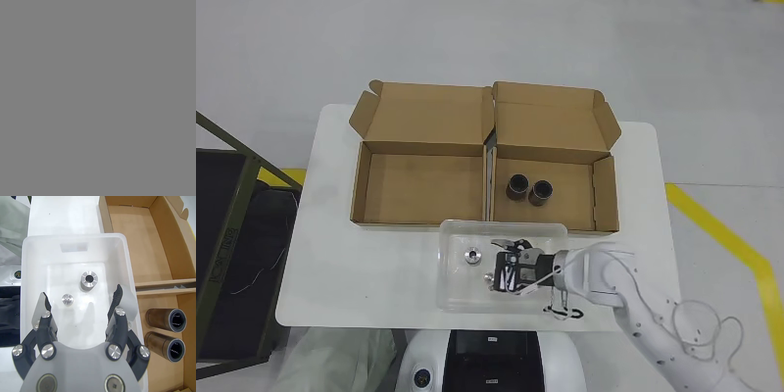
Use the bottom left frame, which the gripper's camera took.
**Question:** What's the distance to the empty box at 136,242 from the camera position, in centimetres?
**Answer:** around 28.2 cm

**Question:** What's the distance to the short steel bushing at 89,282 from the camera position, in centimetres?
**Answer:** around 20.0 cm

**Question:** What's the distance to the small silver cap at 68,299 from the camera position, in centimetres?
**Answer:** around 19.2 cm

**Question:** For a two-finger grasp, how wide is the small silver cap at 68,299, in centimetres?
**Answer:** around 2.6 cm

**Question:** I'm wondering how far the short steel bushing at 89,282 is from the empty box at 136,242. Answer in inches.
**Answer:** around 9.0 in

